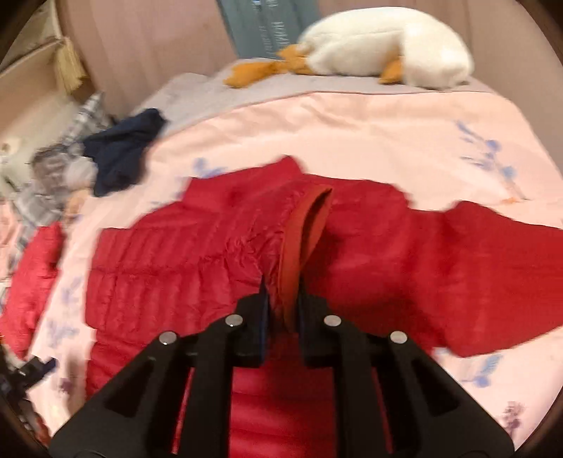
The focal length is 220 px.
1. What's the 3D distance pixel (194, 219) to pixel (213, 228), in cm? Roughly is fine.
6 cm
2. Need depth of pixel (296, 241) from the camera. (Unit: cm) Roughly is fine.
10 cm
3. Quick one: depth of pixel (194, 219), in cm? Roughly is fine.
28 cm
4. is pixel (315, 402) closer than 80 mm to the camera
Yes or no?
no
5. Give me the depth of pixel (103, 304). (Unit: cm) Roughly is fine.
21 cm
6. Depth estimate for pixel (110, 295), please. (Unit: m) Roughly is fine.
0.21 m
